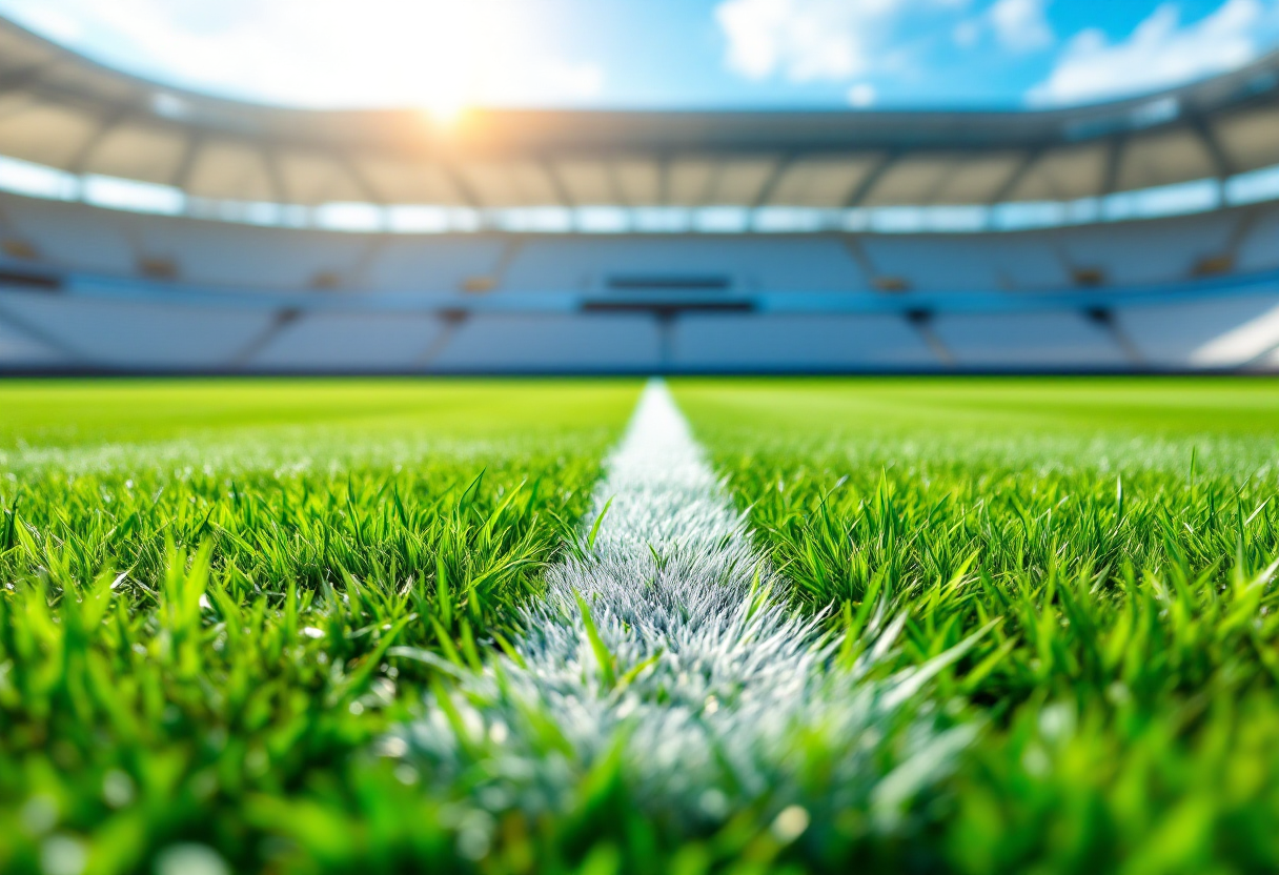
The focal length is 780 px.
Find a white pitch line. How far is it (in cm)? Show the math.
Location: (679, 668)
Opposite edges: (460, 673), (966, 734)
Span in pixels = sqrt((966 - 460)^2 + (734 - 673)^2) = 510 px
Real span ≈ 12.0 cm
Distance from the camera = focal length * real span / span in pixels = 780 * 12.0 / 510 = 18.4 cm
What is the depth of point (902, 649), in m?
0.186
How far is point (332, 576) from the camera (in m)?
0.201
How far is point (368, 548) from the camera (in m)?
0.200
